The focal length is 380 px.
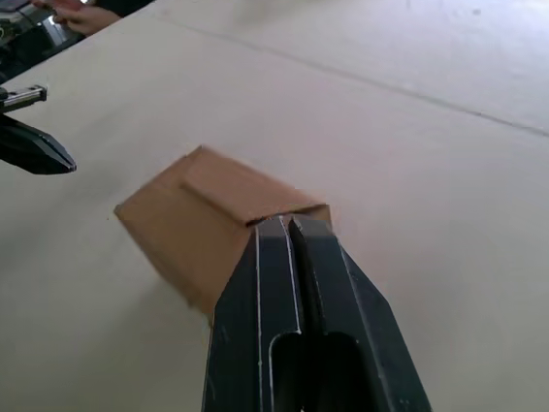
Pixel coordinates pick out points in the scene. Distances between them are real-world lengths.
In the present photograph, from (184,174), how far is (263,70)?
231mm

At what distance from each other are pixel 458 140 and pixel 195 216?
181mm

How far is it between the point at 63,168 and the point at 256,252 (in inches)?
9.36

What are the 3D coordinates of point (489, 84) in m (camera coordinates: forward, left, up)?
(0.273, -0.154, 0.087)

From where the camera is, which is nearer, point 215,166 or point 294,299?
point 294,299

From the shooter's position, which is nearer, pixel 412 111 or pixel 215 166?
pixel 215 166

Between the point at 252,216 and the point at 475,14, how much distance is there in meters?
0.31

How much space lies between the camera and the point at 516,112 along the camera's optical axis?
0.25 meters

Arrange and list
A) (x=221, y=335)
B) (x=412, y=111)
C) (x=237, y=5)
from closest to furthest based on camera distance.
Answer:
1. (x=221, y=335)
2. (x=412, y=111)
3. (x=237, y=5)

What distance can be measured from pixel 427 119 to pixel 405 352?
24.1 cm

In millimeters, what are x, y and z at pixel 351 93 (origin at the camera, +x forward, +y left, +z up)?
(318, -64, 94)

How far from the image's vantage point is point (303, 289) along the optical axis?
70mm

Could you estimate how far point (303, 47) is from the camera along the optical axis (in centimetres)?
39.5

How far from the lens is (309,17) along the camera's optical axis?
1.419 ft

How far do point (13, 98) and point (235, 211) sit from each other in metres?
0.23

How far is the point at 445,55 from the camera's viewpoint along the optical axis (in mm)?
311

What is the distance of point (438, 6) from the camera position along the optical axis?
14.28 inches

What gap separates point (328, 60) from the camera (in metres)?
0.36

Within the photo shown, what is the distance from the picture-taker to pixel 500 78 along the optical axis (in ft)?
0.90

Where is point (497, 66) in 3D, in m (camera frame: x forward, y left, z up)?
(0.281, -0.165, 0.104)

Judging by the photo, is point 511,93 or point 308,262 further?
point 511,93

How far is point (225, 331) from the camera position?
62 mm

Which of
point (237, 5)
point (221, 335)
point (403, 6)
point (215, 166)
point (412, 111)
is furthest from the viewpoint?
point (237, 5)
